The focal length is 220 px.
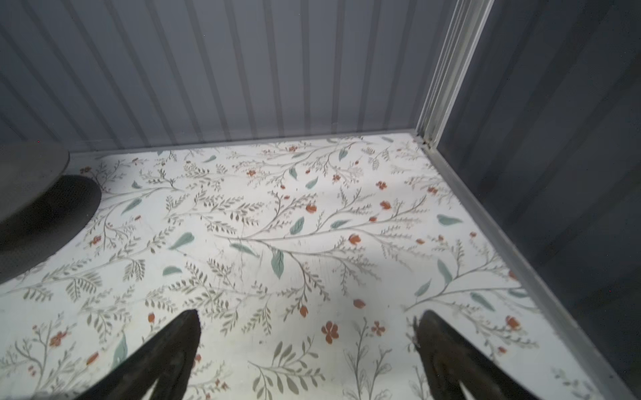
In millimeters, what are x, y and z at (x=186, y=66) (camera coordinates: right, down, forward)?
(-209, -206, 384)

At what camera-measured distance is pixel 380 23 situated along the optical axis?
364 millimetres

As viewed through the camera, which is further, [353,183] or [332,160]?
[332,160]

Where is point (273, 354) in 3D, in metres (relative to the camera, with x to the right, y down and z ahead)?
(-0.032, 0.136, 0.204)

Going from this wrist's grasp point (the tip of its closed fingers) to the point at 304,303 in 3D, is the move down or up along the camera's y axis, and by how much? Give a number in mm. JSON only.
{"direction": "down", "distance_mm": 55}

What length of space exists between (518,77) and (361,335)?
36.1 cm

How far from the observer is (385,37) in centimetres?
37.6

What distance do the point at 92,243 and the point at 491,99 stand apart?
59.1 cm

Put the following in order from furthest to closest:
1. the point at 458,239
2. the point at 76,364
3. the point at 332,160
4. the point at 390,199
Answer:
the point at 332,160, the point at 390,199, the point at 458,239, the point at 76,364

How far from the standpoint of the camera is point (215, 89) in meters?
0.411

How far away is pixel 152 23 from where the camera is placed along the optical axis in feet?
1.122

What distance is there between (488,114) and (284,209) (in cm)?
34.1

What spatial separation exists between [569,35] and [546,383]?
1.045 feet

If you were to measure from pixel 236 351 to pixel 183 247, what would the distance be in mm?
140

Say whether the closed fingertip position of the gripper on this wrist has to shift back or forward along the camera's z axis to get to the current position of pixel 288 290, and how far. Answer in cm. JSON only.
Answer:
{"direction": "forward", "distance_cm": 14.9}

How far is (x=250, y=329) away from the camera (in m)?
0.219

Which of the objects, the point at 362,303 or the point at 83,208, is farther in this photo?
the point at 83,208

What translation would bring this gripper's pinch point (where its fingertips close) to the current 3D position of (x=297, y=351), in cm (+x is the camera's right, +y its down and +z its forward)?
(-0.9, 8.4, 11.1)

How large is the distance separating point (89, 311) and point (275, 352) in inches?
7.92

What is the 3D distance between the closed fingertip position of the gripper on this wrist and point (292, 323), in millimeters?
145

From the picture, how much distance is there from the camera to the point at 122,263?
270mm

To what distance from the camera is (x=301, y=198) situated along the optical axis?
1.100 feet

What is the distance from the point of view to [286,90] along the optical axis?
16.62 inches

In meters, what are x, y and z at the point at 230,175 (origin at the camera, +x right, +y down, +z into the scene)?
(-0.131, -0.031, 0.375)

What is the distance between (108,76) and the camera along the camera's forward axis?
1.262ft

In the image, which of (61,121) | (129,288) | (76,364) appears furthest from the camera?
(61,121)
